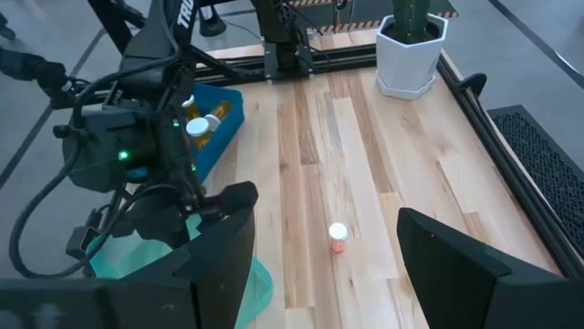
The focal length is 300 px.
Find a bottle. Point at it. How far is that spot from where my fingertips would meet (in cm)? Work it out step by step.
Where the fingertips would meet: pixel (323, 215), depth: about 10.9 cm
Bottle: pixel (197, 126), depth: about 60.1 cm
Ahead = object depth - fingertip depth = 60.1 - 10.9 = 49.2 cm
Right of the fingertips: about -20.9 cm
Down from the fingertips: about -9.6 cm
Total distance = sqrt(ahead^2 + right^2 + down^2) = sqrt(49.2^2 + (-20.9)^2 + (-9.6)^2) = 54.3 cm
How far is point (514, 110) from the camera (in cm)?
99.9
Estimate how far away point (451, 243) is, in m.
0.072
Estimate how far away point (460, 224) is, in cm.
48.8
